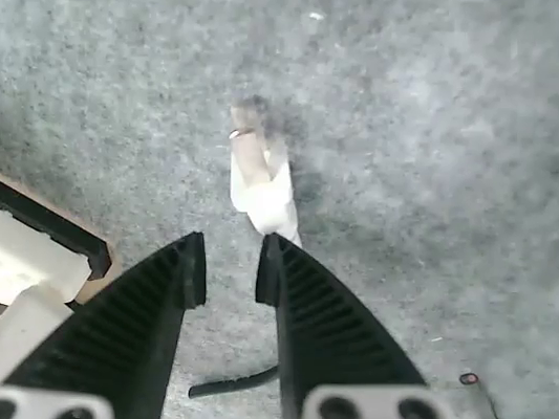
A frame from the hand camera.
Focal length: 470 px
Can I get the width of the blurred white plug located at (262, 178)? That'd be about 0.018 m.
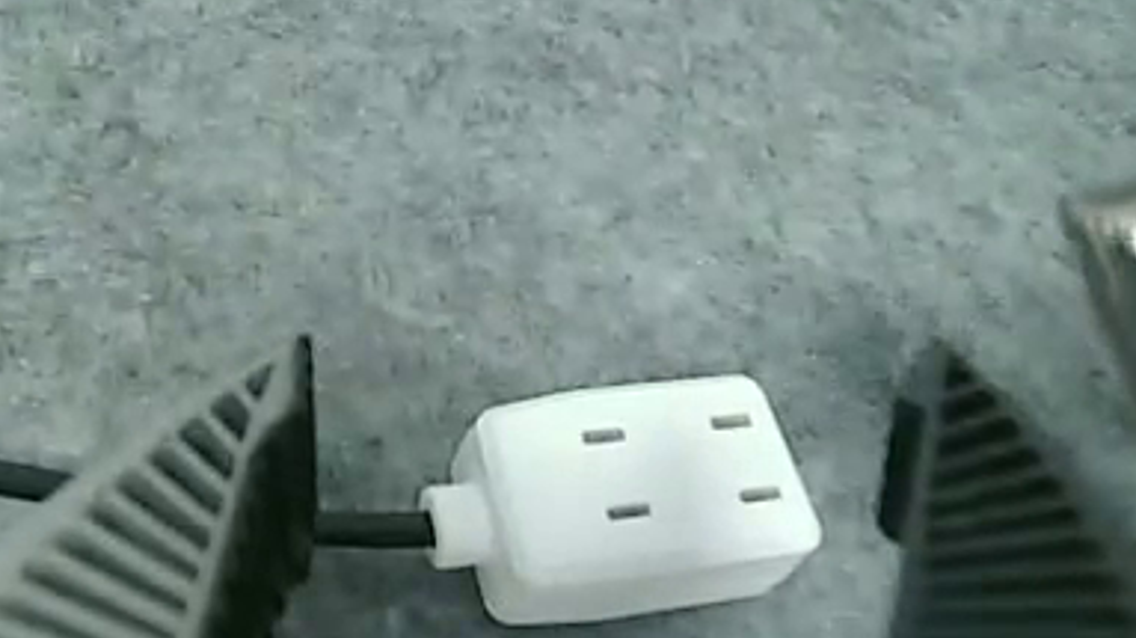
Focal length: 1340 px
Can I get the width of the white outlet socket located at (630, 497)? That'd be about 0.032 m.
